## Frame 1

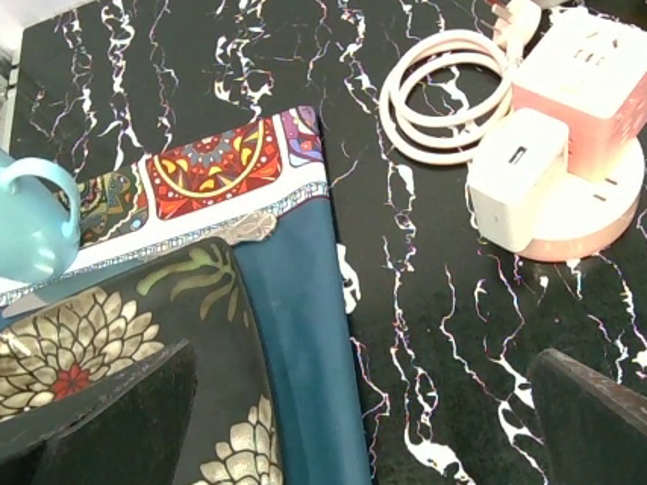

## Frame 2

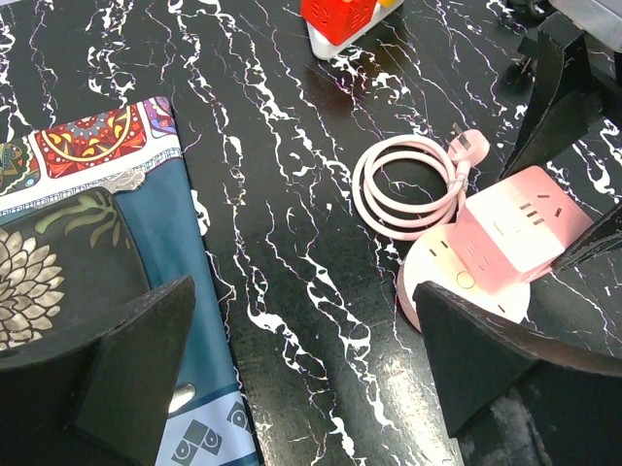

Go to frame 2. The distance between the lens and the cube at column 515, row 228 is 236 mm.
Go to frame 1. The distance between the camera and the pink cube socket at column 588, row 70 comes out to 300 mm.
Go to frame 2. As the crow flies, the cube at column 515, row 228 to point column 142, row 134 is 362 mm.
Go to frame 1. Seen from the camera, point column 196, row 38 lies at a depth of 561 mm.
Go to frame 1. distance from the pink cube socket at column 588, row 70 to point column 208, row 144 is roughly 282 mm
